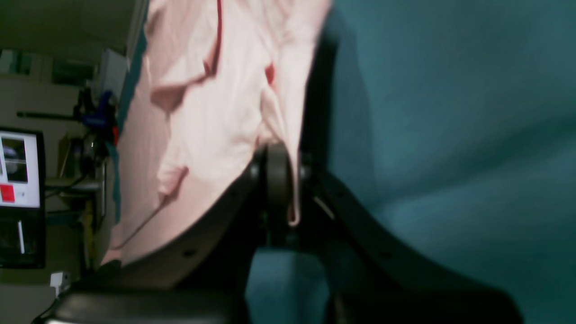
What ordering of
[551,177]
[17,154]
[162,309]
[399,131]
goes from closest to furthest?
[162,309] → [551,177] → [399,131] → [17,154]

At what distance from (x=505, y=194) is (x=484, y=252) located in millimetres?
22

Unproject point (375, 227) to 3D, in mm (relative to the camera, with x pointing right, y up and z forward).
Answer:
(24, -18, 67)

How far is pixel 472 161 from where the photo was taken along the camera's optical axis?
9.1 cm

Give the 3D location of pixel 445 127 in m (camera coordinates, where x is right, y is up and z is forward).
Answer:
(0.062, 0.014, 0.097)

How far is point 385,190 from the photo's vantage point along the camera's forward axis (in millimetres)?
114

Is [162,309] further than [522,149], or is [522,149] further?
[522,149]

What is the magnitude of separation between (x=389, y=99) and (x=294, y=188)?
0.061 metres

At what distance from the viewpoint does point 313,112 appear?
0.144 meters

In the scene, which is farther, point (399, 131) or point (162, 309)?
point (399, 131)

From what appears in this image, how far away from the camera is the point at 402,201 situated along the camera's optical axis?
0.108 meters

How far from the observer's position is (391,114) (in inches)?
4.41

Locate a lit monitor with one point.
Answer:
[20, 180]

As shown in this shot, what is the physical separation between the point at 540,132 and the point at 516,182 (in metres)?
0.017

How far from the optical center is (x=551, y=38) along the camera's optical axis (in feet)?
0.248

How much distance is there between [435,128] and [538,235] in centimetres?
4.8

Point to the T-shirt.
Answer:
[216, 117]

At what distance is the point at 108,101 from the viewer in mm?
708

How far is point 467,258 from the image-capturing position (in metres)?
0.091
